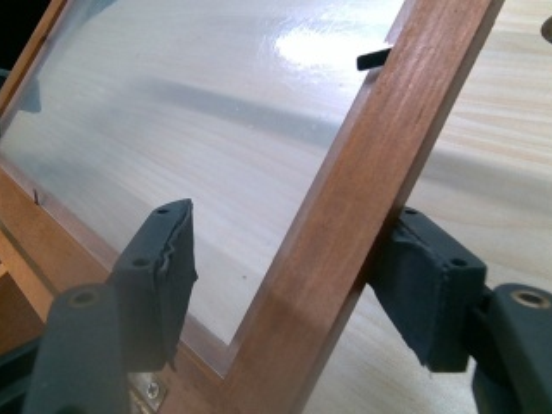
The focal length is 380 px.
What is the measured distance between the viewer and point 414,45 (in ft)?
0.26

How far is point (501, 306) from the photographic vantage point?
0.07m

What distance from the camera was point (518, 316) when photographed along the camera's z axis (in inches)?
2.48

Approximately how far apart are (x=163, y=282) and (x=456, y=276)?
0.05m

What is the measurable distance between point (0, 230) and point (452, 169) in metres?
0.21

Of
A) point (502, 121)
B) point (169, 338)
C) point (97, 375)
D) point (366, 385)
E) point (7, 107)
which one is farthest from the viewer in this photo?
point (7, 107)

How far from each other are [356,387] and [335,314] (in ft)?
0.25

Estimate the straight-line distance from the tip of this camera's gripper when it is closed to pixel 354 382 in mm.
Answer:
67

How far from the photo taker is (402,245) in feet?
0.25

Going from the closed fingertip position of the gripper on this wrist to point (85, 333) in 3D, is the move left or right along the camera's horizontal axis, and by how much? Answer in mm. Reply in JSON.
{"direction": "left", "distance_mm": 30}

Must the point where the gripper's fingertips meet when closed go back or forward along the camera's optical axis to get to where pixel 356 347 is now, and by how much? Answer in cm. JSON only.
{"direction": "forward", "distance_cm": 3.2}

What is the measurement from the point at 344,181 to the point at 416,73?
2.6cm

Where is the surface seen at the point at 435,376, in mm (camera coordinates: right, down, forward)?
(54, 58, 132)

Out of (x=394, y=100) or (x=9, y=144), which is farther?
(x=9, y=144)

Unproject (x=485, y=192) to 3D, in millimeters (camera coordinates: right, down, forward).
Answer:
(93, -7, 173)

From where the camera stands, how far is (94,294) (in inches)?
2.54

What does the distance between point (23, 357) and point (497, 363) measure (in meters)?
0.08

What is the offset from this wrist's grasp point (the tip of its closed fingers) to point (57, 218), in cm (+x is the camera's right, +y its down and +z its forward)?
(-9.8, -0.1, 4.6)

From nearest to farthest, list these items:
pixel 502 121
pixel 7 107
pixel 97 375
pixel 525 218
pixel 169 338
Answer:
pixel 97 375 < pixel 169 338 < pixel 525 218 < pixel 502 121 < pixel 7 107

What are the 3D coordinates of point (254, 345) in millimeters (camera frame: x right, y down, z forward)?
(-5, 30, 82)

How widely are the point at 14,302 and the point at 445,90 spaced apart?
0.17 m

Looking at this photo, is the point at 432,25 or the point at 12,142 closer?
the point at 432,25

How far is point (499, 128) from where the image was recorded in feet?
0.64

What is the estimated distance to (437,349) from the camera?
0.239 ft

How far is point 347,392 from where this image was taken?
0.14m

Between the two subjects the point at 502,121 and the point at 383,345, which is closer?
the point at 383,345

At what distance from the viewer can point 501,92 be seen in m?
0.21
